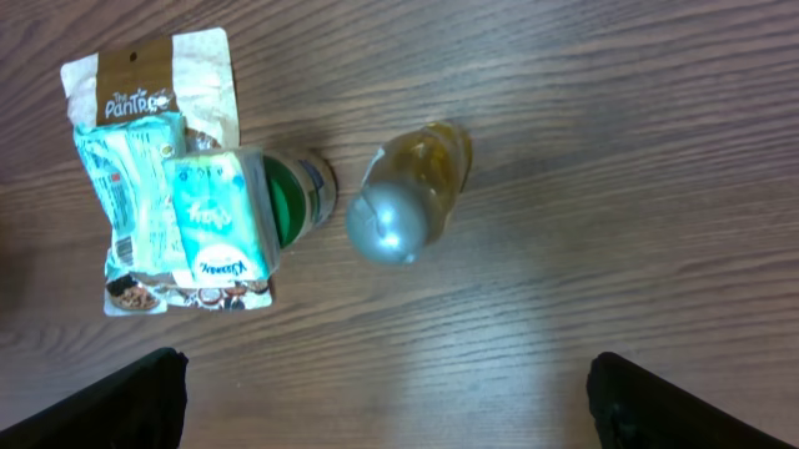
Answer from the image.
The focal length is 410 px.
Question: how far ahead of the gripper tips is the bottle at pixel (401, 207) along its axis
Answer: 61 millimetres.

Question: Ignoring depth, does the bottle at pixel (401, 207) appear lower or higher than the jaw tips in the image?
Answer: Higher.

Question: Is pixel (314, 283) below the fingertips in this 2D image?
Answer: No.

